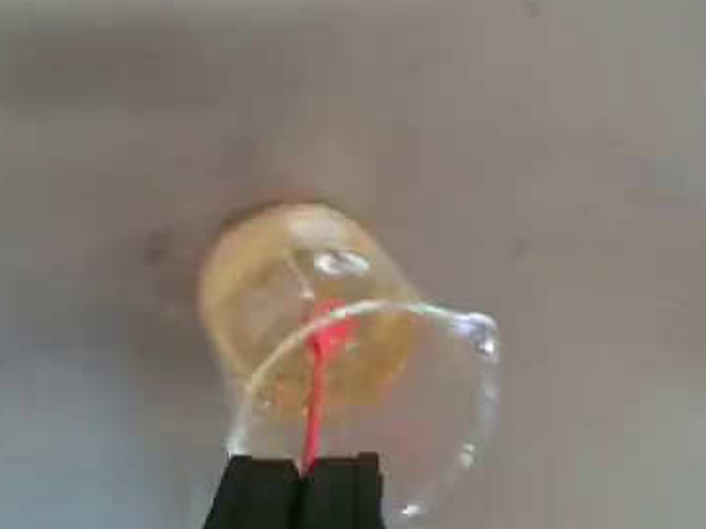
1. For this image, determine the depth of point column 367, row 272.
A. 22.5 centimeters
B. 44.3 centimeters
A.
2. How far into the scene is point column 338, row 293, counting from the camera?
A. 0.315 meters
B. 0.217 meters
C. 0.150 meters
B.
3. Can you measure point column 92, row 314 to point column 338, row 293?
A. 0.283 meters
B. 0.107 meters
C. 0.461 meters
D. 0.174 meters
B.
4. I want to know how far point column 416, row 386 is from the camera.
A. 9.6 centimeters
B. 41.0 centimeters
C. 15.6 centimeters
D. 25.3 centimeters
D.
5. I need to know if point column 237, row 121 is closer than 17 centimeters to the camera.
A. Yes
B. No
B.
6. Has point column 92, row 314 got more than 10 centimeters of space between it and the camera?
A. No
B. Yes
B.
